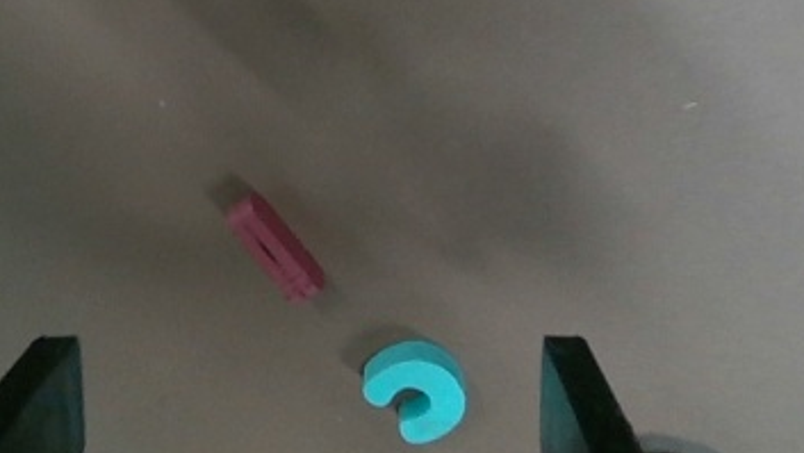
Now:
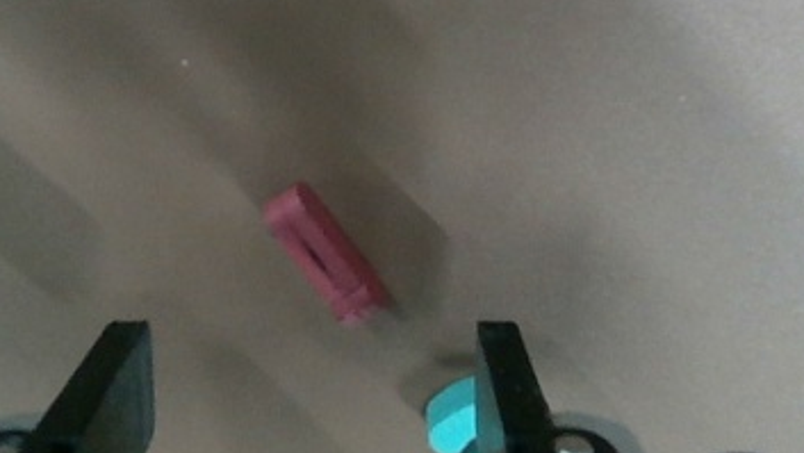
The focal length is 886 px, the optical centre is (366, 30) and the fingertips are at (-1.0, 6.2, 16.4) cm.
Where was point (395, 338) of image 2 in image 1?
[337, 312]
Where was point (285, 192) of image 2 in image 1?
[242, 200]
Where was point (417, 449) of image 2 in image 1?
[355, 402]
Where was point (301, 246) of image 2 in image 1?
[256, 243]
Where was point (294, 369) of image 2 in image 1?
[248, 341]
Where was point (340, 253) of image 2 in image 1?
[287, 249]
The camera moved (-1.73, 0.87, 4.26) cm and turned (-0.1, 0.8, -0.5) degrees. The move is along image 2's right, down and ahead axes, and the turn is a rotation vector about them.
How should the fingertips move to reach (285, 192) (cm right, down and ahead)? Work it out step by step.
In image 1: (242, 200)
Lens distortion: small
Without the rotation = (242, 200) rotated by (0.1, -0.8, 0.5) degrees = (228, 198)
Shift in x = 228 - 285 = -57 px
Pixels from centre = 228 - 366 = -138 px
Depth = (focal length * move right - pixels from centre * move ahead) / shift = (886 * (-1.73) - (-138) * 4.26) / (-57) = (-1532.78 - (-587.88)) / (-57) = -944.9 / (-57) = 16.6 cm
Right of the camera = (x - centre x) * depth / focal length = (285 - 366) * 16.6 / 886 = -1.5 cm
Down from the camera = (y - centre y) * depth / focal length = (192 - 30) * 16.6 / 886 = 3.0 cm
From the fingertips = (right, down, depth) - fingertips = (-1.5, 3.0, 16.6) - (-1.0, 6.2, 16.4) = (-0.5, -3.2, 0.2) cm
If I closed now, would that point be between the fingertips? no
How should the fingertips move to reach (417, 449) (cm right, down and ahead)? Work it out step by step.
In image 1: (355, 402)
Lens distortion: small
Without the rotation = (355, 402) rotated by (0.1, -0.8, 0.5) degrees = (339, 400)
Shift in x = 339 - 417 = -78 px
Pixels from centre = 339 - 366 = -27 px
Depth = (focal length * move right - pixels from centre * move ahead) / shift = (886 * (-1.73) - (-27) * 4.26) / (-78) = (-1532.78 - (-115.02)) / (-78) = -1417.76 / (-78) = 18.2 cm
Right of the camera = (x - centre x) * depth / focal length = (417 - 366) * 18.2 / 886 = 1.0 cm
Down from the camera = (y - centre y) * depth / focal length = (449 - 30) * 18.2 / 886 = 8.6 cm
From the fingertips = (right, down, depth) - fingertips = (1.0, 8.6, 18.2) - (-1.0, 6.2, 16.4) = (2.0, 2.4, 1.8) cm
If I closed now, would that point be between the fingertips? no
